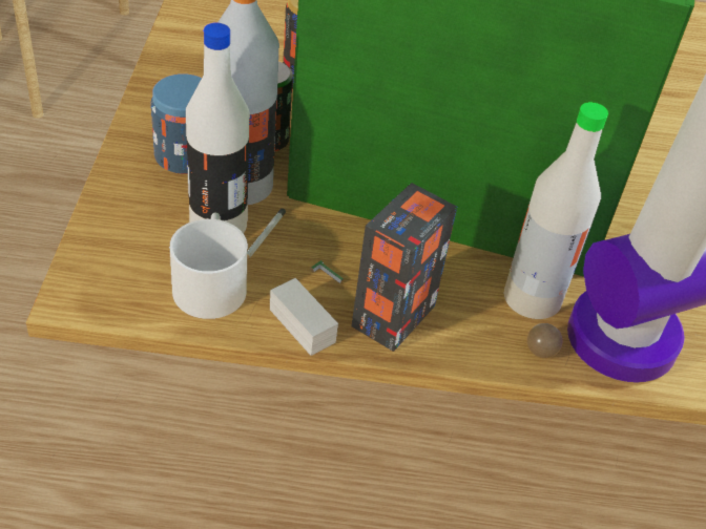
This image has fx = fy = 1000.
From this vantage point, how far off is the pencil seen at (265, 232)?
4.3 feet
Would the bottle seen at (217, 138) be more than 3 feet from the camera in this shot? (Y/N)
Y
Compute the depth of the box seen at (401, 265) in camera coordinates.
3.6 feet
Taking depth into account, what's the distance between point (201, 151) and the mug seen at (208, 254)?
0.5 feet
Verify: point (677, 219) has smaller depth from the camera than the mug seen at (208, 254). (Y/N)
Y
How far into the scene is point (376, 232), counting from the camera?
3.6 feet
Along the viewing direction, how far away is point (151, 152)?
4.7 feet
If you measured from the camera, how much farther would point (190, 68) be than point (201, 151)?
1.2 feet
